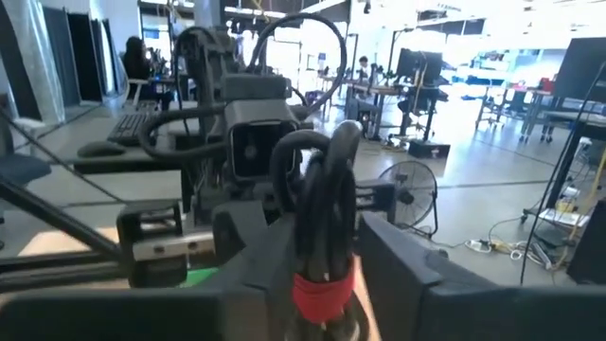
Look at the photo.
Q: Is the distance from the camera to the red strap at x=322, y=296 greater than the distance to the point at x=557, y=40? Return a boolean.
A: false
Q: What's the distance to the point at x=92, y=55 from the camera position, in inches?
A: about 196.4 in
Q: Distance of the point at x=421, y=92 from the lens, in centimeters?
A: about 451.0 cm
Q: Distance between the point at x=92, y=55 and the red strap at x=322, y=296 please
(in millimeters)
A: about 6252 mm
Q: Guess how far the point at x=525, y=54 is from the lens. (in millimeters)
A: about 4890 mm
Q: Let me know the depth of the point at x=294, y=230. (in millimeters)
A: about 95 mm
